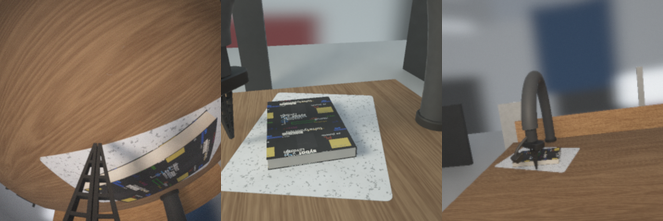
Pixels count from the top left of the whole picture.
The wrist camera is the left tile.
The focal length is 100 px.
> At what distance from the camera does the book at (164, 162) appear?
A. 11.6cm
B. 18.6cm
A.
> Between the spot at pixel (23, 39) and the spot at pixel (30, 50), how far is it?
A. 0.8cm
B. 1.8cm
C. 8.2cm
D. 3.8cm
B.
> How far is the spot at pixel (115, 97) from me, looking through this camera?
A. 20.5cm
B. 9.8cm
B.
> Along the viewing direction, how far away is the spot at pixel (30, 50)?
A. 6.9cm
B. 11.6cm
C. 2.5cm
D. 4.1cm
A.
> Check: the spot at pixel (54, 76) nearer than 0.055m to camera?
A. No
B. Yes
A.
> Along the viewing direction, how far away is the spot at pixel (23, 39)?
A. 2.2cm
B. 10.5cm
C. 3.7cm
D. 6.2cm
D.
